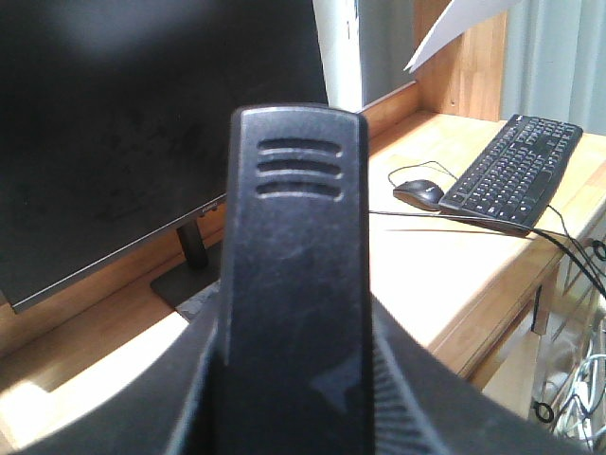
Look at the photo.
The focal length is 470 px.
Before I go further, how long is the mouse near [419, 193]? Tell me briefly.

84 millimetres.

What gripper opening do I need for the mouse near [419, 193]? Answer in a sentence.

It's about 55 millimetres across.

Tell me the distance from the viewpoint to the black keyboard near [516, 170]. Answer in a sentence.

It's roughly 874 millimetres from the lens.

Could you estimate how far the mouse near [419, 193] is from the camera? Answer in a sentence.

The mouse near [419, 193] sits about 853 millimetres away.

